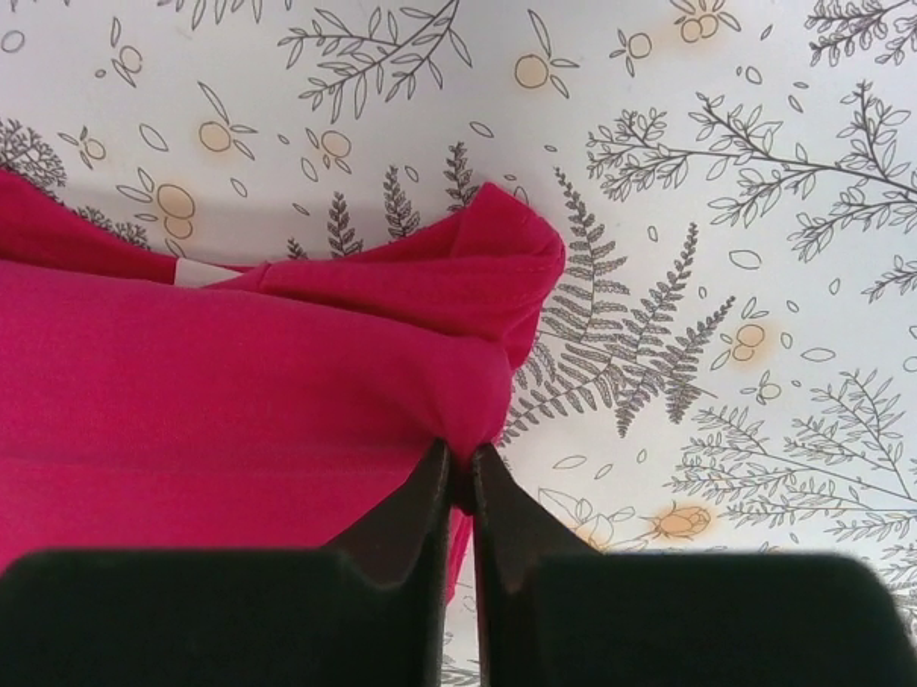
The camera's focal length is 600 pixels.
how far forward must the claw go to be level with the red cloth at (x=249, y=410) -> about 14 millimeters
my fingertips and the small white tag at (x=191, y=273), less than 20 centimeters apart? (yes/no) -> yes
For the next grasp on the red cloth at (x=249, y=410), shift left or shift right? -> left
